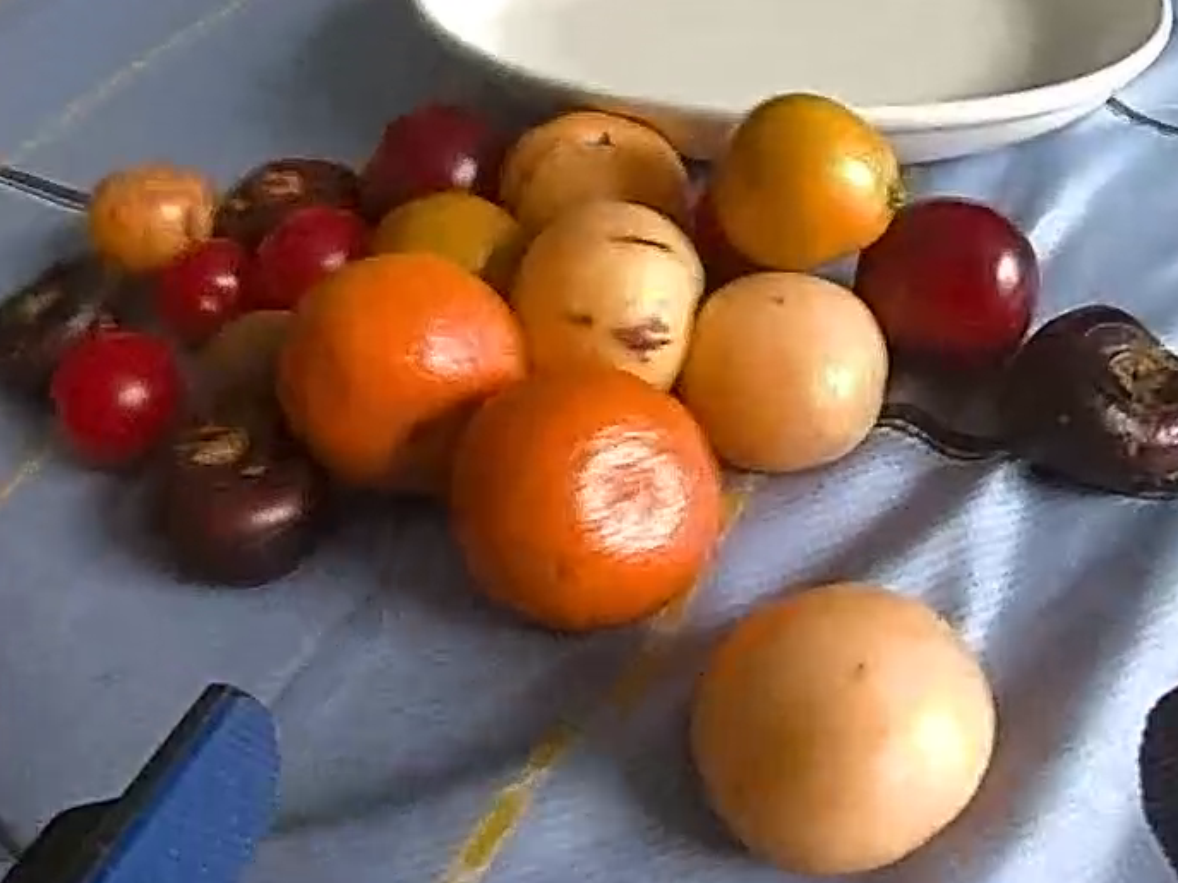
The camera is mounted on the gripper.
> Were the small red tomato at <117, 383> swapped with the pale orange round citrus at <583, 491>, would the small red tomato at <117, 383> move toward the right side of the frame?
yes
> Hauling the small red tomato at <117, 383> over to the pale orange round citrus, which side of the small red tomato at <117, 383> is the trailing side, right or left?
left
